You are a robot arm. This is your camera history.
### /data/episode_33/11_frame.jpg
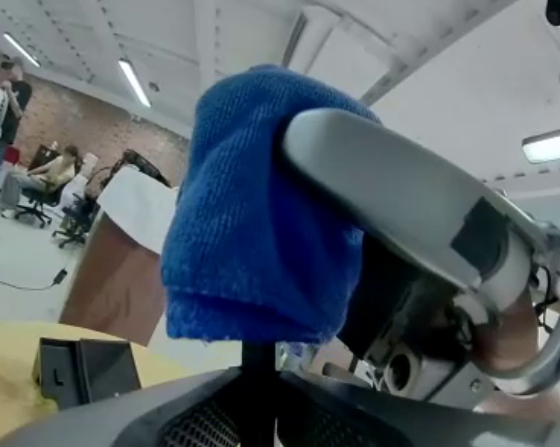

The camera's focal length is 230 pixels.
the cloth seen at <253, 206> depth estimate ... 7.9 centimeters.
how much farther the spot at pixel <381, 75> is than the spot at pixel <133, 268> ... 84.1 centimeters.
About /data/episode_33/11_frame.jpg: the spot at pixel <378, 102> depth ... 208.1 centimeters.
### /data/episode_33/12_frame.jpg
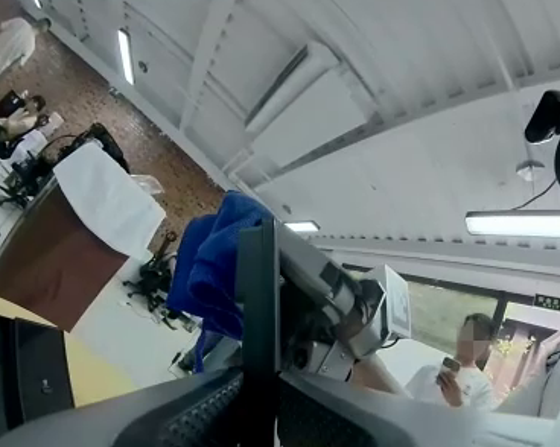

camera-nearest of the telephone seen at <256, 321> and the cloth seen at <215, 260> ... The telephone.
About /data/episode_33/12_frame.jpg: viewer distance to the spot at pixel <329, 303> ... 17.6 centimeters.
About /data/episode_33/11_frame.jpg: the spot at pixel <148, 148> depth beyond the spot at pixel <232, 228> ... 384.9 centimeters.
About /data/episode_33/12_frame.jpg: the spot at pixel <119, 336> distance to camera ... 180.0 centimeters.
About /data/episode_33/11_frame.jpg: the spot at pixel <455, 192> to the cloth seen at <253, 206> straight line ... 7.2 centimeters.
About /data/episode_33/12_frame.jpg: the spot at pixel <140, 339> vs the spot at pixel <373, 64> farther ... The spot at pixel <140, 339>.
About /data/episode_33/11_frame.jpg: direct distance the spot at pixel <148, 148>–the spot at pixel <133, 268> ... 404.0 centimeters.
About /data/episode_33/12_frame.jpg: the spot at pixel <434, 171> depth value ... 199.3 centimeters.
